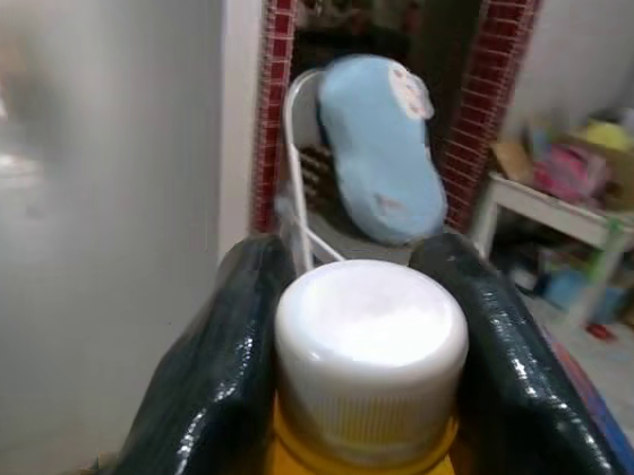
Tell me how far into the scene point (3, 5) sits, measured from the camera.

It's roughly 40.5 centimeters from the lens.

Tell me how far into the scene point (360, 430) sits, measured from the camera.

It's roughly 6.2 centimeters from the lens.

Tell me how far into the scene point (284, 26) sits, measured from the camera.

It's roughly 102.8 centimeters from the lens.

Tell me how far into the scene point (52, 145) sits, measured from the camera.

It's roughly 47.9 centimeters from the lens.

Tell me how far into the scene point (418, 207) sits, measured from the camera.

It's roughly 107.5 centimeters from the lens.

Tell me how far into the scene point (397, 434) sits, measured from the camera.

It's roughly 6.3 centimeters from the lens.

